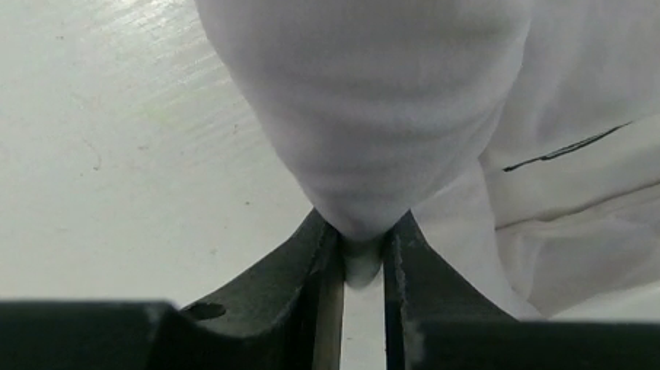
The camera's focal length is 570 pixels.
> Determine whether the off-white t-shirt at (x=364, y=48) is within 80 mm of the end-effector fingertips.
yes
